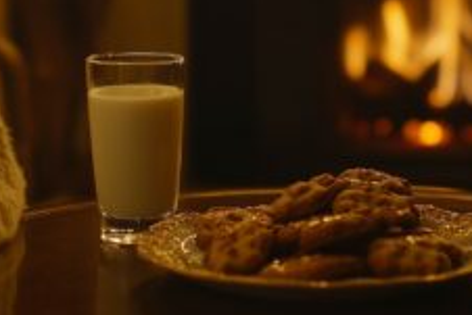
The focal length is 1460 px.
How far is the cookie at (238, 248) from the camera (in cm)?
95.1
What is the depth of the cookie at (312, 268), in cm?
91.7
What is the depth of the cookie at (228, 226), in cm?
103.6
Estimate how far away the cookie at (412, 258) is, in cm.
92.0
